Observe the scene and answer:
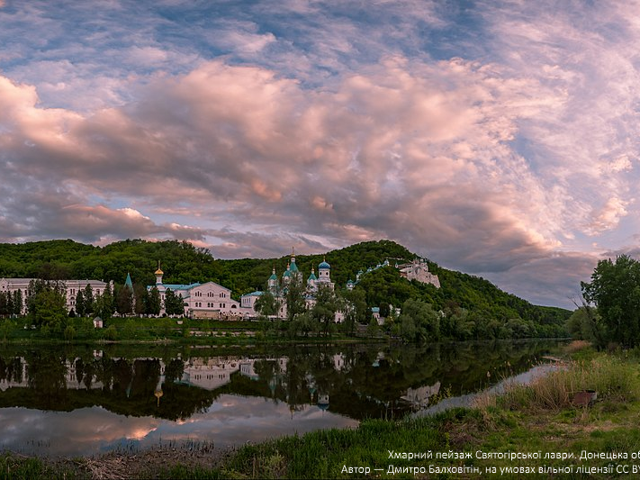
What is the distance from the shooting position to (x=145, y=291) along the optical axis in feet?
263

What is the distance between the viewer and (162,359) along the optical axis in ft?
145

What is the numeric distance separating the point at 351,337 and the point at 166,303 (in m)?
29.1

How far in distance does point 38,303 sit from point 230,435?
5595 cm

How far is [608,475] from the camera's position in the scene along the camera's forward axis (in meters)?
9.70

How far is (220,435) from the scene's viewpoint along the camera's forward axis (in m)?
16.6

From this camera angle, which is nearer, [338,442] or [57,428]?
[338,442]

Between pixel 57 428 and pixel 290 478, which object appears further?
pixel 57 428

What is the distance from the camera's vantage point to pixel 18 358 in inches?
1690

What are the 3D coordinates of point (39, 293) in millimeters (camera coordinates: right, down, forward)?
(-36466, 6929, 66848)

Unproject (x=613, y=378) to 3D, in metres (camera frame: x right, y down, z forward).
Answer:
(10.26, 4.86, 17.87)

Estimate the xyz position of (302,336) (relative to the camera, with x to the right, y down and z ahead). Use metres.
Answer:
(-2.38, 13.43, 71.38)

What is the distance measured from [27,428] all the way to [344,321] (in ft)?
204

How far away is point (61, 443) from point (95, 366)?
23.6 metres

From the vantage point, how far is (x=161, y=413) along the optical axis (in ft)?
66.4

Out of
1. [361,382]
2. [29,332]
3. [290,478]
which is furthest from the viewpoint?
[29,332]

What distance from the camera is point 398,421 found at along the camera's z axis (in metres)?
16.0

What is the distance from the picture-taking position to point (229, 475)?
10712 mm

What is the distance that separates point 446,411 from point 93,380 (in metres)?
22.4

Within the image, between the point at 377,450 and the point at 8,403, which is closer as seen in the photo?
the point at 377,450

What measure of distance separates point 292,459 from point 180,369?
27600mm

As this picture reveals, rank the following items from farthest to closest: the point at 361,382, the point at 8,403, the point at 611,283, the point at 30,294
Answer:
the point at 30,294, the point at 611,283, the point at 361,382, the point at 8,403

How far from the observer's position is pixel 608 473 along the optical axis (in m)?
9.80
